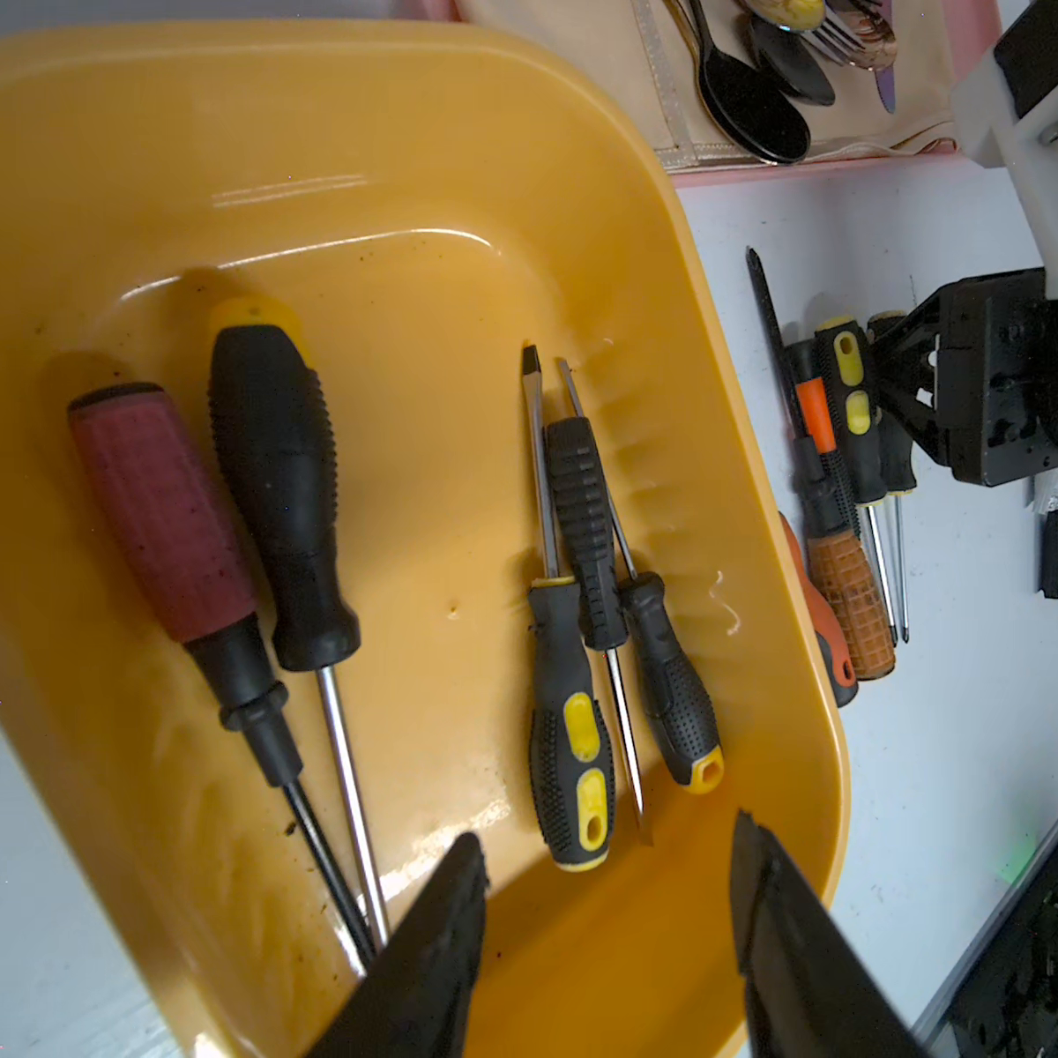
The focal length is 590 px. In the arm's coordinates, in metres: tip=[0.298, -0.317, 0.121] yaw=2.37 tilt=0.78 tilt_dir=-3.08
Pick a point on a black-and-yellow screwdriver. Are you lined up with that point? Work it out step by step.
Black-and-yellow screwdriver: at (569, 733)
Where the gripper would land, going straight down: (426, 721)
Error right in the picture: about 0.037 m
Error up in the picture: about -0.004 m
Picture right, in the arm's axes = (cos(yaw), sin(yaw)) = (cos(2.37), sin(2.37)) = (-0.717, 0.697)
Picture up, in the arm's axes = (-sin(yaw), cos(yaw)) = (-0.697, -0.717)
Move = error right * picture right + error up * picture up = 0.037 * (-0.717, 0.697) + (-0.004) * (-0.697, -0.717) = (-0.024, 0.029) m
Target = tip + move = (0.298, -0.317) + (-0.024, 0.029) = (0.274, -0.288) m
Length of the move = sqrt((-0.024)^2 + 0.029^2) = 0.038 m
Lined up (within 0.02 m)? 0.038 >= 0.02, so no
